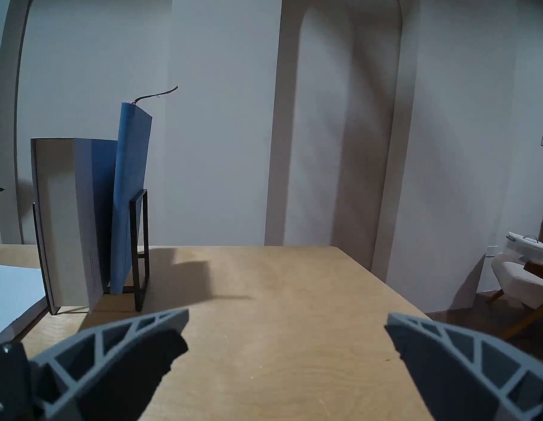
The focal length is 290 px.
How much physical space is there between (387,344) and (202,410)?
21.6 centimetres

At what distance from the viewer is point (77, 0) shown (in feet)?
4.170

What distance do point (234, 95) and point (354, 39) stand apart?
2.744 ft

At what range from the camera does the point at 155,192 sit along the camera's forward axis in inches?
60.46

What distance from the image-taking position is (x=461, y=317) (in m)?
1.849

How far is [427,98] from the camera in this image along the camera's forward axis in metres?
1.583

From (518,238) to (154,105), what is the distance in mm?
2347

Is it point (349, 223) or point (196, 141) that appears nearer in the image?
point (196, 141)

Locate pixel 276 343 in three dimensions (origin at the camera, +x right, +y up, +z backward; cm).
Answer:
(0.4, -14.7, -31.1)

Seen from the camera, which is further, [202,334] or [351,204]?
[351,204]

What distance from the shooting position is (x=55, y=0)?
4.079ft

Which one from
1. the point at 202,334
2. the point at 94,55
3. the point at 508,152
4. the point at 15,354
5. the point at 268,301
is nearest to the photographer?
the point at 15,354

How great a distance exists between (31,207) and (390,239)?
201.3 centimetres

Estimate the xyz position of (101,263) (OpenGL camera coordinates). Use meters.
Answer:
(-0.193, -0.058, -0.320)

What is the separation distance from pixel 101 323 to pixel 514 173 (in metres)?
2.879

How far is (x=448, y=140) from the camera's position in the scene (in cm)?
166.4

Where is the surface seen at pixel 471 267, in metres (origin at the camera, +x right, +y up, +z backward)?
(1.420, -0.390, -1.889)

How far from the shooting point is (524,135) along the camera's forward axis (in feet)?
6.862

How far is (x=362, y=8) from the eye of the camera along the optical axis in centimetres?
160.3

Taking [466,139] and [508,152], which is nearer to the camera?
[466,139]

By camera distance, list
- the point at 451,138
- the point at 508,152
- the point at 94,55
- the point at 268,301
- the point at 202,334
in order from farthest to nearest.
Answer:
the point at 508,152, the point at 451,138, the point at 94,55, the point at 268,301, the point at 202,334

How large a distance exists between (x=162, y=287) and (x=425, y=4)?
1960mm

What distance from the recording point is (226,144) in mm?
1397
